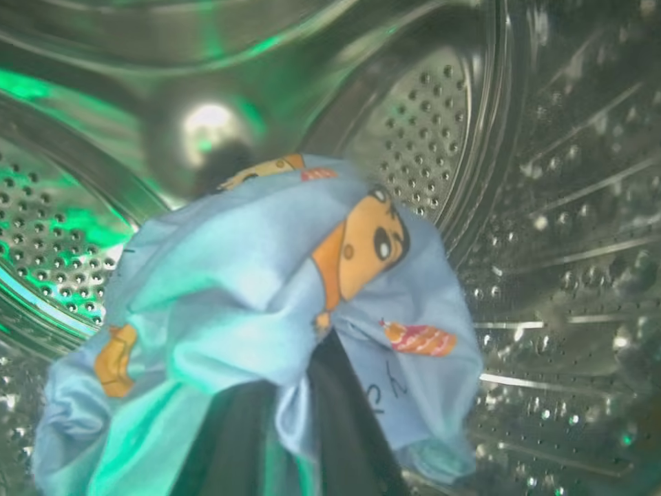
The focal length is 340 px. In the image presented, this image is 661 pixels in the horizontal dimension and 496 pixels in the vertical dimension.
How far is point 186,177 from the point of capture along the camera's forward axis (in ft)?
0.91

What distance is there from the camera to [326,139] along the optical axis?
0.29m

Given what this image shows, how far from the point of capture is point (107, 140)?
0.25 meters

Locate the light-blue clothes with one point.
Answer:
[245, 296]

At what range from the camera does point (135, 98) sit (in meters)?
0.25

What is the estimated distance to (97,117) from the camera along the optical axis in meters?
0.24

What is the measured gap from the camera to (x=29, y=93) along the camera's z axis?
0.736 ft

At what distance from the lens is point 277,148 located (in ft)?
0.94
